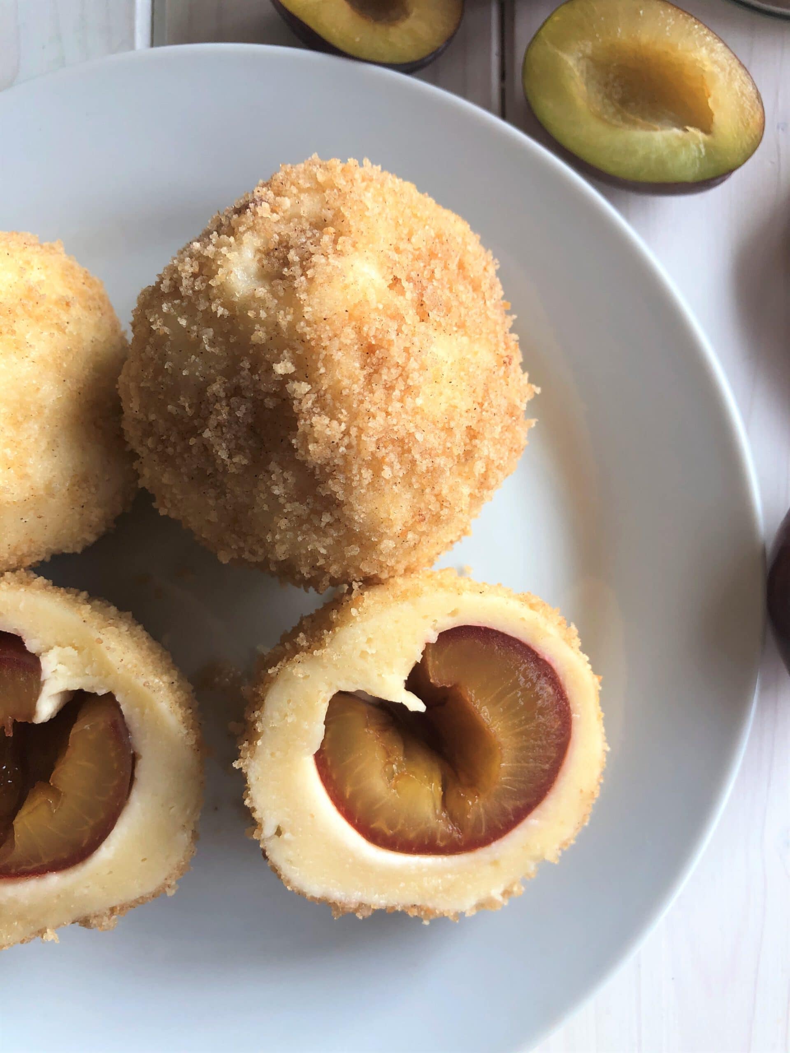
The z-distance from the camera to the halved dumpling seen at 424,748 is 18cm.
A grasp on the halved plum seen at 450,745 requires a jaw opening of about 4cm.
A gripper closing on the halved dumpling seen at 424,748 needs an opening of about 6cm.
